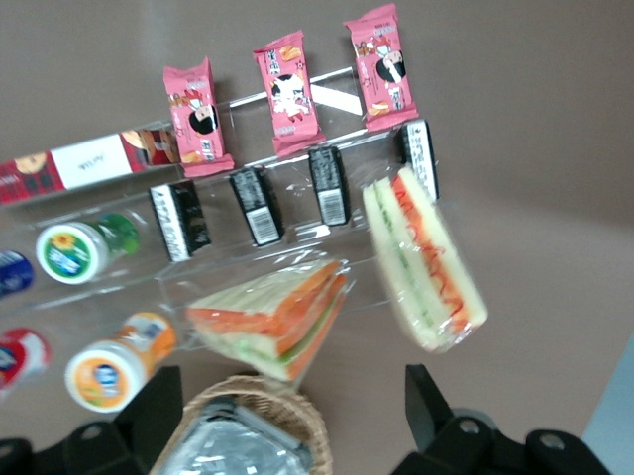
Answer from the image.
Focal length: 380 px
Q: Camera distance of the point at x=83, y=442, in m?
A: 0.091
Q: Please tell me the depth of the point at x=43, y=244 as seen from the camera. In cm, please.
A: 33.7
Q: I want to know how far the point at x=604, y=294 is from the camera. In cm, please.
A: 50.9
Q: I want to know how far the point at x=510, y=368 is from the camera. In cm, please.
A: 53.3
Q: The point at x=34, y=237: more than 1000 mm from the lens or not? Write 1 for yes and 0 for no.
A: 0
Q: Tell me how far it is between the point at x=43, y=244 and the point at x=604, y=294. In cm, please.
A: 65.6
